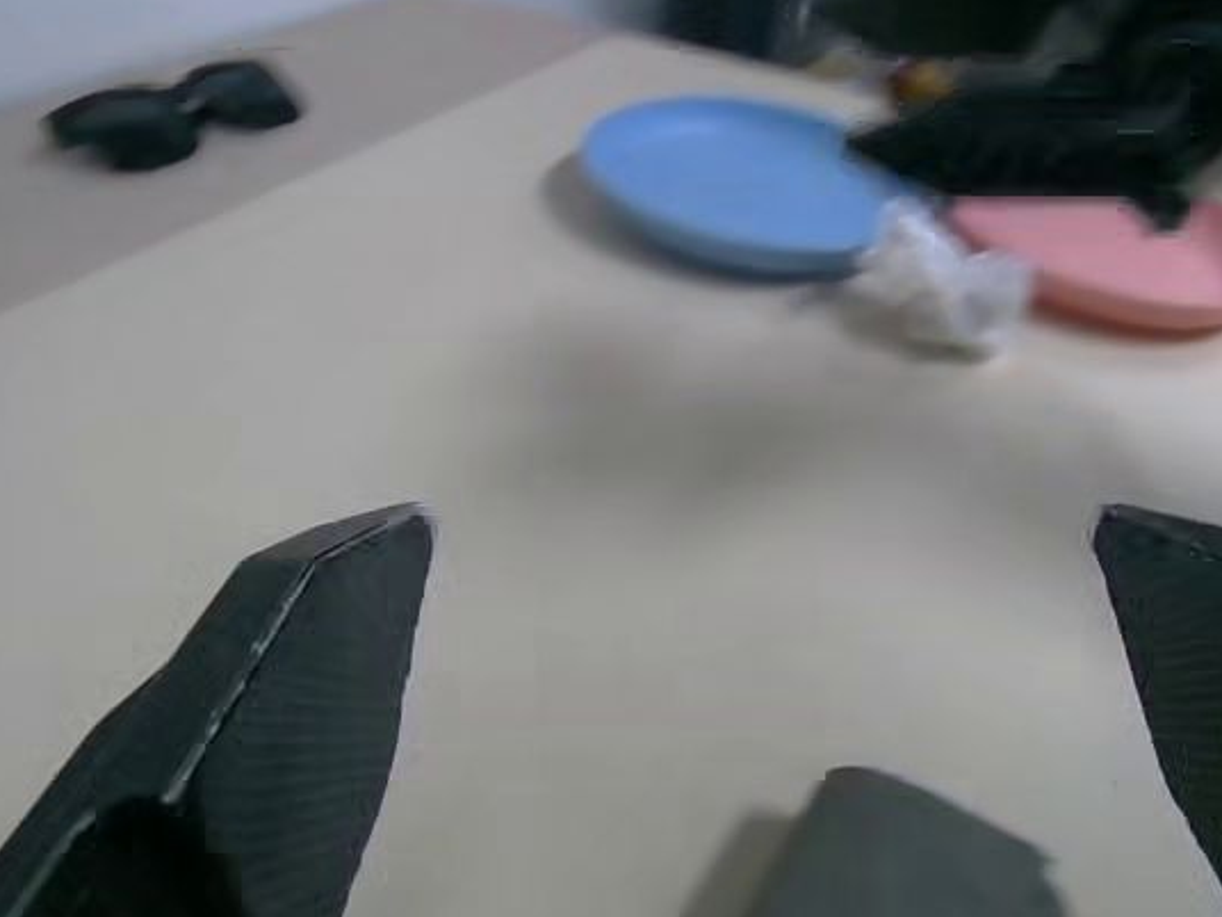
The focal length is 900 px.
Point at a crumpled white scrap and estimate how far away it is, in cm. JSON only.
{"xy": [938, 288], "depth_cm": 39.6}
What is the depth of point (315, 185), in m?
0.482
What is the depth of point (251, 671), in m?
0.063
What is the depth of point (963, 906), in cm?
18.2
